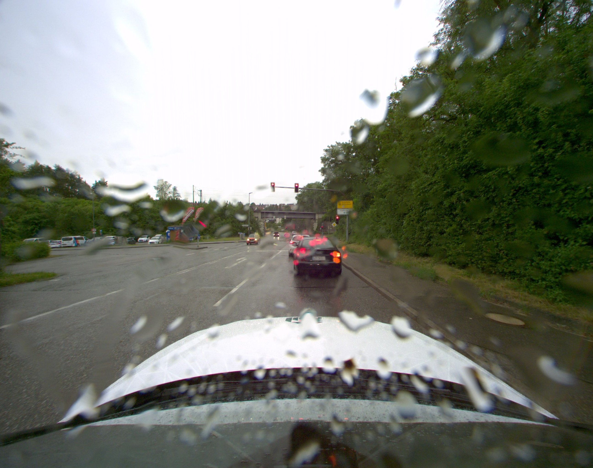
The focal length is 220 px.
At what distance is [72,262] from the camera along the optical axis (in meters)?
15.6

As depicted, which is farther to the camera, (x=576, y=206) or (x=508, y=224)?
(x=508, y=224)

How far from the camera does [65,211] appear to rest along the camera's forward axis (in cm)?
5978

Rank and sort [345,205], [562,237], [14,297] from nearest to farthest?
[562,237] < [14,297] < [345,205]

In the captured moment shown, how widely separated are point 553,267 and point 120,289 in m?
10.4

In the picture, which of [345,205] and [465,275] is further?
[345,205]

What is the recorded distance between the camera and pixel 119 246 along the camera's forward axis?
3542 centimetres

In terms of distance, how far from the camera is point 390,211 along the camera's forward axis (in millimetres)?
13143

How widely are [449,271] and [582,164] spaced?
151 inches

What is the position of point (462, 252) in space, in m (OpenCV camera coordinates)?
(5.04, 0.61, 6.93)

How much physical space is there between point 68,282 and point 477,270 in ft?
43.9

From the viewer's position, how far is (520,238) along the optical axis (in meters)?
5.37

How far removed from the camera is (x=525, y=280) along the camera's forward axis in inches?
196

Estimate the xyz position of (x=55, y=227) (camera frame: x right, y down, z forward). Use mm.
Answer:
(-59371, -1133, 53838)

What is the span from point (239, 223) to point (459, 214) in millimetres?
63274

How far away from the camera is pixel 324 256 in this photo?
296 inches

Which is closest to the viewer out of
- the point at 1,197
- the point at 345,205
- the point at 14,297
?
the point at 14,297

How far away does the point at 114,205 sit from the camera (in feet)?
207

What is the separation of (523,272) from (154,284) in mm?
9843

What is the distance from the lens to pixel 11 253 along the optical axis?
8541 mm

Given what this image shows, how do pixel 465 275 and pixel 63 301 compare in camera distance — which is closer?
pixel 63 301

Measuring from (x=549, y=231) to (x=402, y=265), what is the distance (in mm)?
5211

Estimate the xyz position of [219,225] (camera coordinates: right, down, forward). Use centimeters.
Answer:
(-2258, -193, 6167)
